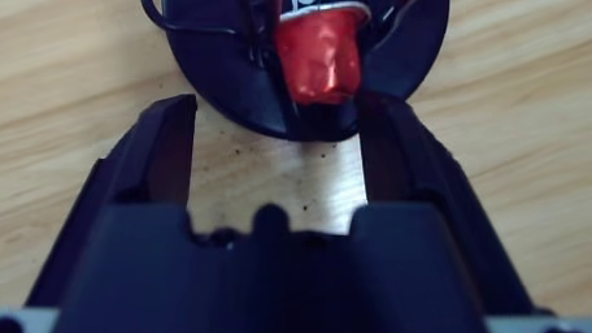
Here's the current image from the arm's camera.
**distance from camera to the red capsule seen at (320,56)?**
11.2 cm

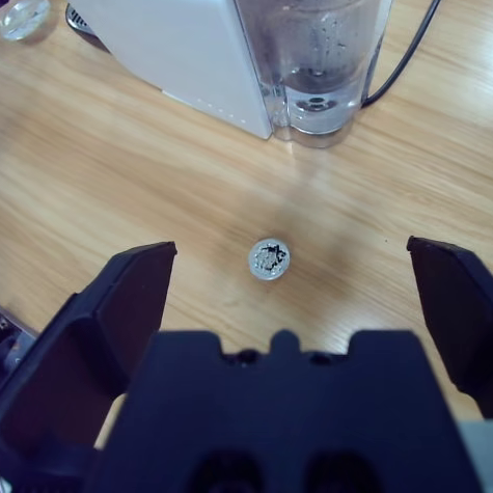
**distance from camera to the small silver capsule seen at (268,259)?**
25.6 cm

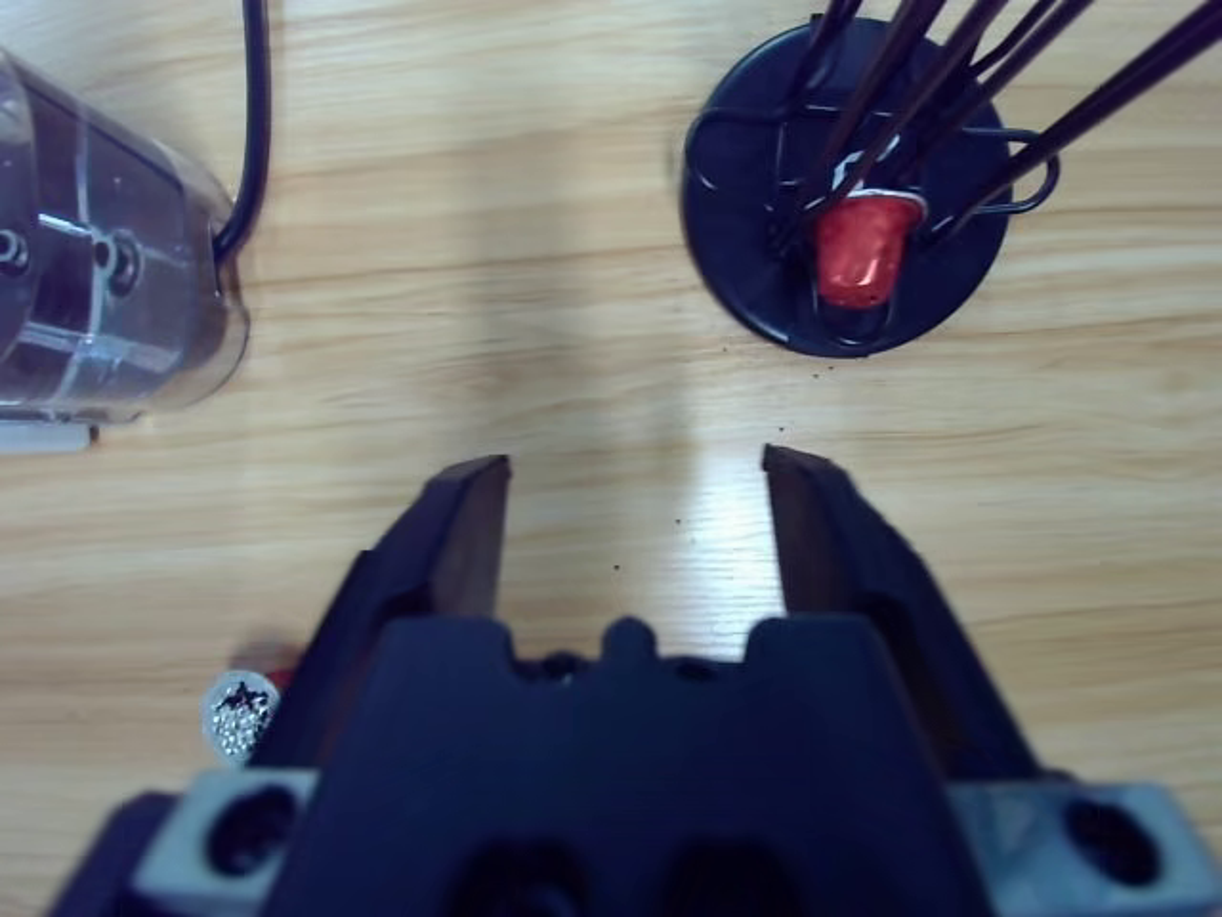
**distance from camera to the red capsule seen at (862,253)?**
16.0 cm

